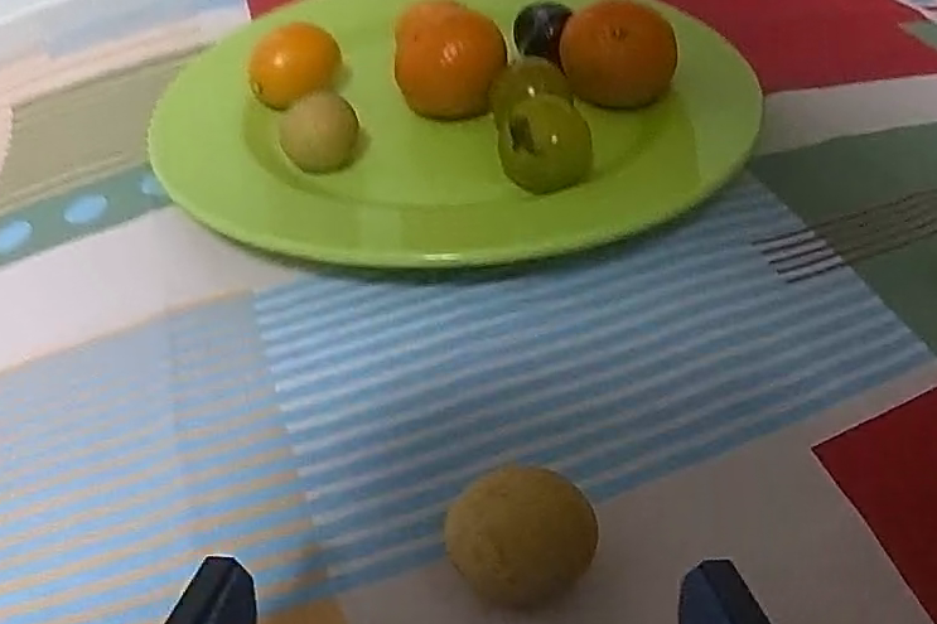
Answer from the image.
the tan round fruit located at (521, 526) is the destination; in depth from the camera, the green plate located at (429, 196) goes closer
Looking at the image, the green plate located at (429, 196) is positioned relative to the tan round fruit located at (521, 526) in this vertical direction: up.
